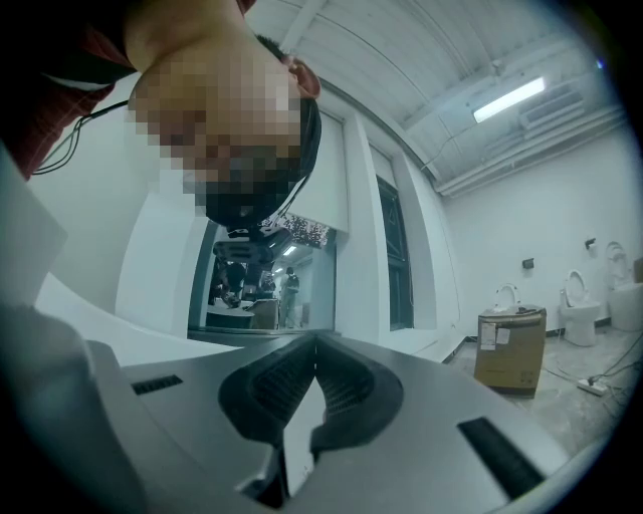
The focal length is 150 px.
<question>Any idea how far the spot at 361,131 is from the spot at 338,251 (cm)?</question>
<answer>About 111.5 centimeters, straight-line.</answer>
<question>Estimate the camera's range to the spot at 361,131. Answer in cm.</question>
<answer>Around 109.6 centimeters.</answer>
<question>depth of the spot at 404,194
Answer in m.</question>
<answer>Depth: 1.520 meters.</answer>
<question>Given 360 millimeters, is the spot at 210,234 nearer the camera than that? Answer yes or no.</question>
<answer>no</answer>
